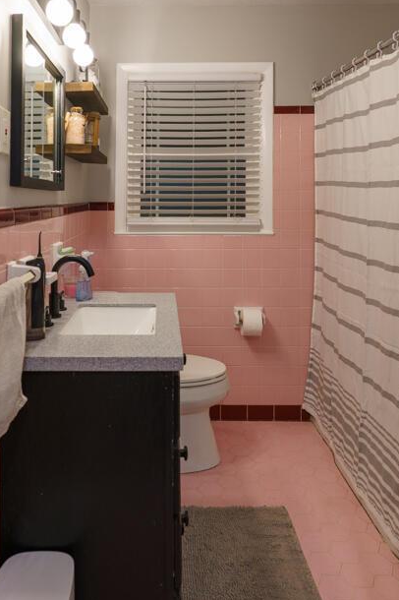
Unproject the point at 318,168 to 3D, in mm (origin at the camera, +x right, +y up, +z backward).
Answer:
(689, 757, -3000)

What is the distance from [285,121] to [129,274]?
129 centimetres

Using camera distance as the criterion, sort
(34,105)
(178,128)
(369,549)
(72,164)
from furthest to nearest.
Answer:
(178,128), (72,164), (369,549), (34,105)

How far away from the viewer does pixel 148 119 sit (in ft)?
10.1

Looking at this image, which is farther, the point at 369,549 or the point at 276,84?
the point at 276,84

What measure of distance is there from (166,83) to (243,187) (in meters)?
0.76

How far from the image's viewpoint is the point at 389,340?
2.11 meters

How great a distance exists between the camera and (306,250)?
314cm

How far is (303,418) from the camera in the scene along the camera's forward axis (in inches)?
127

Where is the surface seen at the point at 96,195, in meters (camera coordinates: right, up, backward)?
(-0.60, 0.62, -3.11)

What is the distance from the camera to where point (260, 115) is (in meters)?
3.06

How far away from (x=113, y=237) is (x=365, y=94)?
1.60 m

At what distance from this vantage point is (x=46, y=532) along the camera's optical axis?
1.48 metres

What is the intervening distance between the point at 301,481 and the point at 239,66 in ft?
7.39

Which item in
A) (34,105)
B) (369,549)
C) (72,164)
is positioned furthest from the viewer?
(72,164)

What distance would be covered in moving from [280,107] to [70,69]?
1.24 metres

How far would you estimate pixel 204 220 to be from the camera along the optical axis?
3.14m

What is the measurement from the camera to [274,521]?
7.44 feet

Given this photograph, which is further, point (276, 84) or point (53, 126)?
point (276, 84)

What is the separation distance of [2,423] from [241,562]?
121 cm

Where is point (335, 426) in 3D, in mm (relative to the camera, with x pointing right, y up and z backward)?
(693, -633, -2772)

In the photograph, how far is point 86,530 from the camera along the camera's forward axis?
1466 millimetres

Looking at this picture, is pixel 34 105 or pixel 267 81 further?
pixel 267 81
